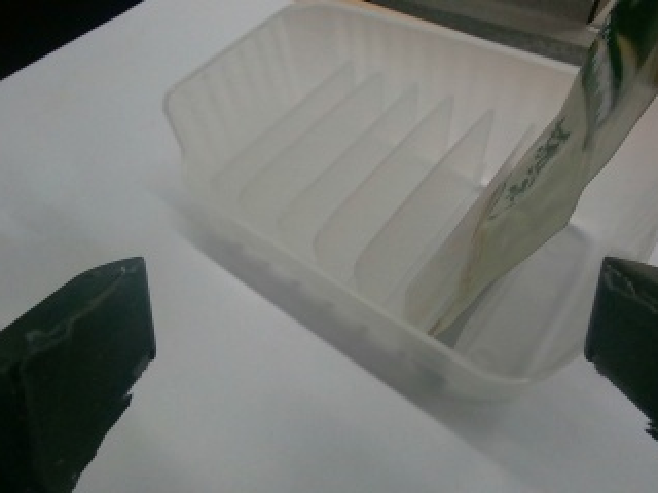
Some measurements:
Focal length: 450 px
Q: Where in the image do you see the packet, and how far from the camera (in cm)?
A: 552,163, 14.2 cm
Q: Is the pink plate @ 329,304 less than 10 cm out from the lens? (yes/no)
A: The camera can't see the pink plate from here.
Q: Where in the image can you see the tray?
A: 327,194
